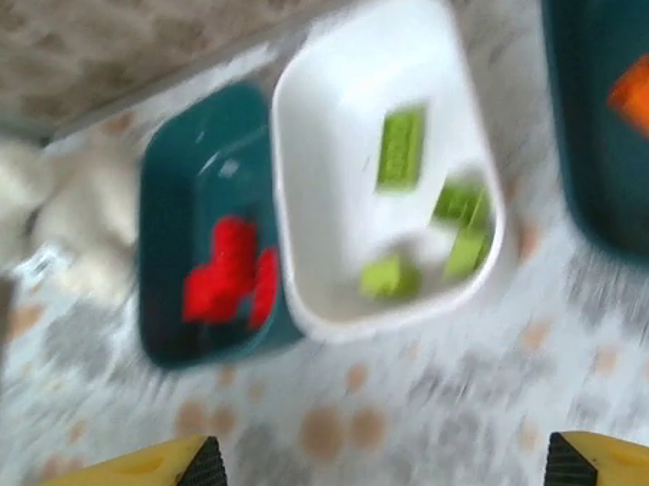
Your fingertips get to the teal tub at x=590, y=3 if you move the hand 15 centimetres to the right, 6 centimetres up and 36 centimetres forward.
